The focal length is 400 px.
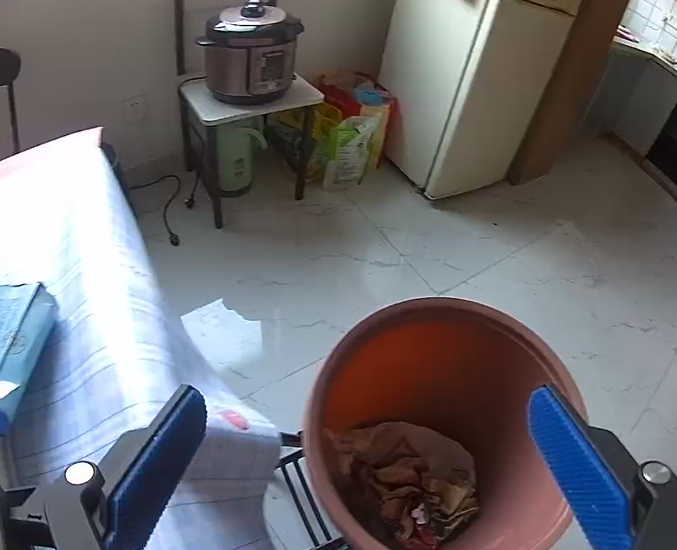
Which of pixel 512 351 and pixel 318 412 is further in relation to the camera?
pixel 512 351

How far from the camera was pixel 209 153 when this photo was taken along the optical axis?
1.146 m

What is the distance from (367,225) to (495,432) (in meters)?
1.091

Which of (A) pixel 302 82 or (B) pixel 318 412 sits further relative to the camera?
(A) pixel 302 82

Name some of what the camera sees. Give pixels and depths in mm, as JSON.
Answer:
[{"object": "fridge", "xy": [487, 28], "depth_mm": 992}, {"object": "checked tablecloth", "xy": [73, 264], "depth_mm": 301}, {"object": "pressure cooker", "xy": [251, 53], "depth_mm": 933}, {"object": "orange-brown bin", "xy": [421, 369], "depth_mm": 418}]

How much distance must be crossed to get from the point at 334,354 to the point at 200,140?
1195mm

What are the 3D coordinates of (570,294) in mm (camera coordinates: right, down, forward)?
(881, 72, 1357)

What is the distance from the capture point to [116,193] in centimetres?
39.0

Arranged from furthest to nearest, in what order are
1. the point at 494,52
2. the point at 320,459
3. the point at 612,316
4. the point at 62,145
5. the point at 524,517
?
the point at 612,316 → the point at 494,52 → the point at 62,145 → the point at 524,517 → the point at 320,459

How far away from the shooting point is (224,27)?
2.925ft

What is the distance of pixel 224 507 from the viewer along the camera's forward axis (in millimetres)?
225

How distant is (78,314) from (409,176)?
58.48 inches

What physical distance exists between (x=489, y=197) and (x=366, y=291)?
788 mm

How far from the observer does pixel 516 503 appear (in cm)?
33.0

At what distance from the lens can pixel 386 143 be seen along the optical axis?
1.641 meters

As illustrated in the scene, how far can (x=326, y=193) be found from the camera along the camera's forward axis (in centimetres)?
152.4

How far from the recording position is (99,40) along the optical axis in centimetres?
95.3

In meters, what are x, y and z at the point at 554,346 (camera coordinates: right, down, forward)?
(0.718, 0.240, 1.199)
